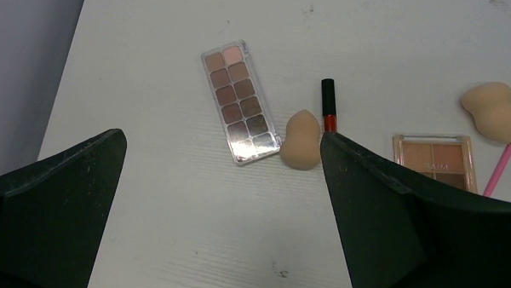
Q: If the square palette at <441, 157> were nudged slightly leftward in the image, would it get farther sideways from the long eyeshadow palette at <239, 98>?
A. no
B. yes
A: A
Q: Would a coin placed midway between the long eyeshadow palette at <239, 98> and the square palette at <441, 157> be on the right of the square palette at <441, 157> in the photo?
A. no
B. yes
A: A
Q: Trimming the picture strip by strip from its bottom, does the square palette at <441, 157> survive longer than the long eyeshadow palette at <239, 98>?
A. no
B. yes
A: A
